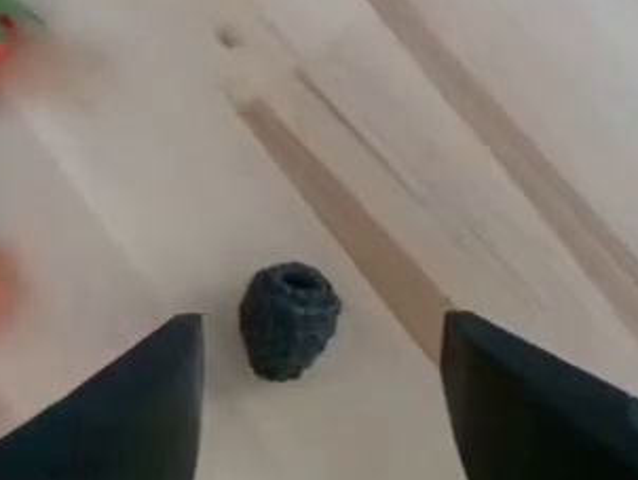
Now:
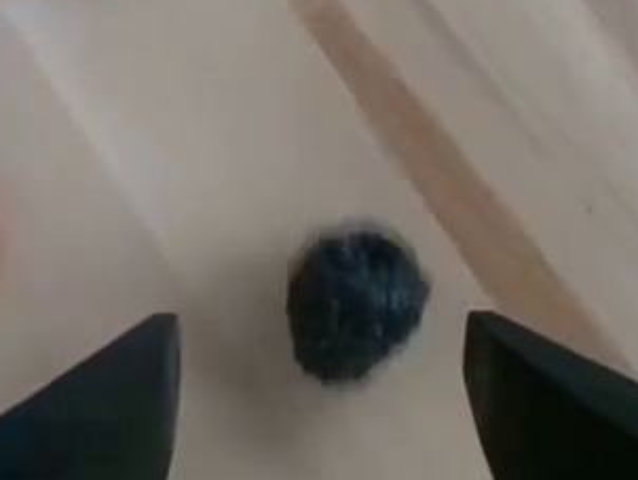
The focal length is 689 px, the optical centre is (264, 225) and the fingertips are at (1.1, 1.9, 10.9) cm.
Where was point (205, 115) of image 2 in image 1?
[176, 188]
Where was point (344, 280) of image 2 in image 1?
[276, 300]
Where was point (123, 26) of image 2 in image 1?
[116, 131]
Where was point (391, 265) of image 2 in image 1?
[310, 287]
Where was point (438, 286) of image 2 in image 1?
[349, 303]
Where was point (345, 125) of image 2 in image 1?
[274, 189]
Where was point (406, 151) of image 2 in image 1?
[319, 204]
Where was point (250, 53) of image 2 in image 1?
[206, 145]
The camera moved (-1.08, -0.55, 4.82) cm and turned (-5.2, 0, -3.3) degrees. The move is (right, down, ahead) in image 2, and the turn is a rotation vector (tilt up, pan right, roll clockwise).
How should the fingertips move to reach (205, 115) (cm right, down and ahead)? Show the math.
Same point in image 1: (176, 188)
Lens distortion: small
With the camera's turn undone = (176, 188) rotated by (5.2, 0, 3.3) degrees = (179, 120)
Parallax in x = 179 − 205 = -26 px
Pixels from centre = 179 − 264 = -85 px
Depth = (focal length × move right − pixels from centre × move ahead) / parallax = (689 × (-1.08) − (-85) × 4.82) / (-26) = (-744.12 − (-409.7)) / (-26) = -334.42 / (-26) = 12.9 cm
Right of the camera = (x − centre x) × depth / focal length = (205 − 264) × 12.9 / 689 = -1.1 cm
Down from the camera = (y − centre y) × depth / focal length = (115 − 225) × 12.9 / 689 = -2.1 cm
Offset = (right, down, depth) − fingertips = (-1.1, -2.1, 12.9) − (1.1, 1.9, 10.9) = (-2.2, -4.0, 2.0) cm
Between the fingers? no
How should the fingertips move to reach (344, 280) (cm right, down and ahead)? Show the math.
Same point in image 1: (276, 300)
Lens distortion: small
With the camera's turn undone = (276, 300) rotated by (5.2, 0, 3.3) degrees = (273, 238)
Parallax in x = 273 − 344 = -71 px
Pixels from centre = 273 − 264 = 9 px
Depth = (focal length × move right − pixels from centre × move ahead) / parallax = (689 × (-1.08) − 9 × 4.82) / (-71) = (-744.12 − 43.38) / (-71) = -787.5 / (-71) = 11.1 cm
Right of the camera = (x − centre x) × depth / focal length = (344 − 264) × 11.1 / 689 = 1.3 cm
Down from the camera = (y − centre y) × depth / focal length = (280 − 225) × 11.1 / 689 = 0.9 cm
Offset = (right, down, depth) − fingertips = (1.3, 0.9, 11.1) − (1.1, 1.9, 10.9) = (0.2, -1.0, 0.2) cm
Between the fingers? maybe
